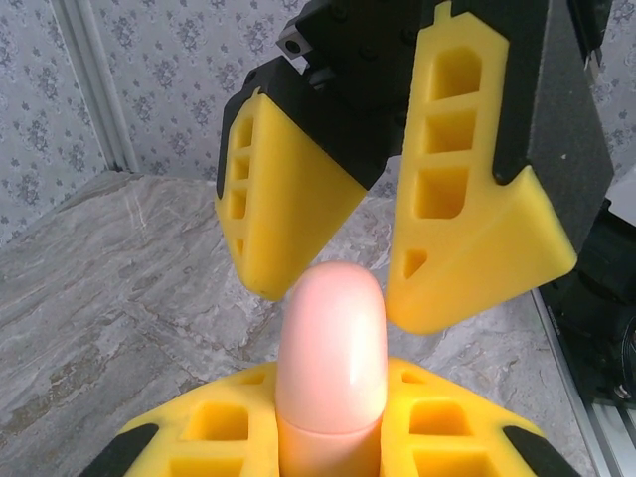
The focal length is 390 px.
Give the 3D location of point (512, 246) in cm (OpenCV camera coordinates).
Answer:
(3.3, 0.1, 6.5)

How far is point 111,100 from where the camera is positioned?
715mm

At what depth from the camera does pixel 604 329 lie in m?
0.38

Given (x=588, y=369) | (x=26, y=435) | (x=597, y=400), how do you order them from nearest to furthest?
(x=26, y=435) → (x=597, y=400) → (x=588, y=369)

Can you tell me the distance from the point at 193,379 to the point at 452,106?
0.38 metres

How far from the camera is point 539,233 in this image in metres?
0.06

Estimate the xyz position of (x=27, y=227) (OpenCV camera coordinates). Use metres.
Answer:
(-0.444, -0.018, 0.593)

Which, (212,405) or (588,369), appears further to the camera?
(588,369)

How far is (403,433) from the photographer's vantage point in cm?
5.7

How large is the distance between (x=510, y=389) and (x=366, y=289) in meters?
0.38

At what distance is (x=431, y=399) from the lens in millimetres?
66

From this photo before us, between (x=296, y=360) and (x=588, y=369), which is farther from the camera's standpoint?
(x=588, y=369)

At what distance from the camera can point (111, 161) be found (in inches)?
30.29

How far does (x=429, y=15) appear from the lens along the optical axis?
0.248 feet

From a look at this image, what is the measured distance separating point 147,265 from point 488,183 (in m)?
0.51

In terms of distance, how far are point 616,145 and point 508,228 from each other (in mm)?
693

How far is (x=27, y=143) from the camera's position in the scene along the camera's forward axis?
0.59 meters

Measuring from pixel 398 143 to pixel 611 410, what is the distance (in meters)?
0.37

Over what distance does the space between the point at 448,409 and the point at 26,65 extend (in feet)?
2.44

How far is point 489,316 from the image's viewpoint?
1.448 ft

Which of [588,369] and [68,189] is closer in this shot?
[588,369]

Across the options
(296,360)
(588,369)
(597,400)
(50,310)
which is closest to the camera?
(296,360)

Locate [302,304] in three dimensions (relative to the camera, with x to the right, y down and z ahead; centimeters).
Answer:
(-0.2, 1.1, 6.3)
